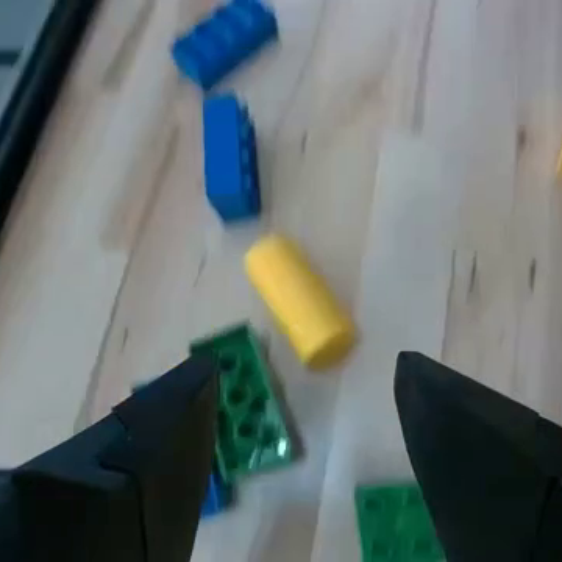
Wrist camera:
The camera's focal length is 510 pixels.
Input: Cutting away the image from the top down, is the yellow rounded block at (297, 300) gone before the green block at (248, 400)?
Output: Yes.
Input: Which of the yellow rounded block at (297, 300) or the green block at (248, 400) leaves more empty space between itself and the bottom of the image?
Output: The yellow rounded block.
